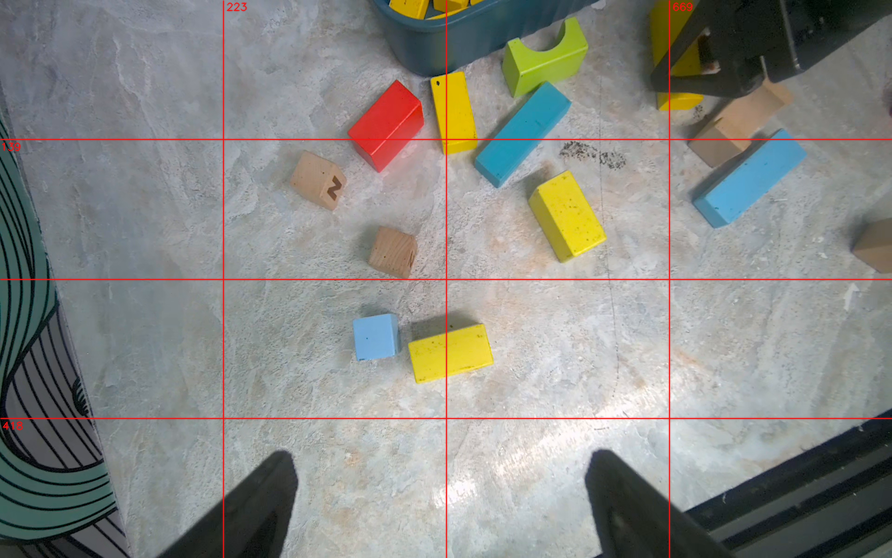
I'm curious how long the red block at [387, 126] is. about 61 millimeters
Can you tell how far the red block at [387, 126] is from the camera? about 247 millimeters
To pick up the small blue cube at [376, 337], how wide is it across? about 32 millimeters
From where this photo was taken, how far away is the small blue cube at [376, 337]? about 230 millimeters
